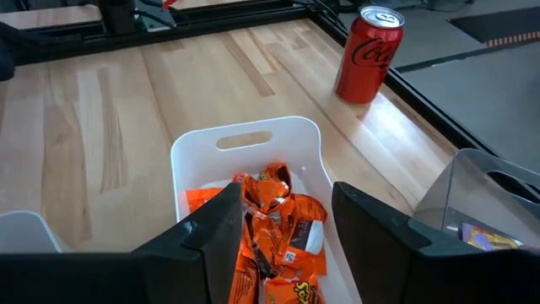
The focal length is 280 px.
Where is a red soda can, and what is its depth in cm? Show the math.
Location: (375, 35)
Endpoints: (345, 47), (390, 62)
Size in pixels = √((390 − 345)² + (62 − 47)²) = 47 px
Real size ≈ 6.1 cm
Distance from the camera = focal length × real size / size in pixels = 280 × 6.1 / 47 = 36.3 cm
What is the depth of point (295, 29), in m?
0.550
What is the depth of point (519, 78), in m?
2.109
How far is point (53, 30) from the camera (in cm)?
44.1
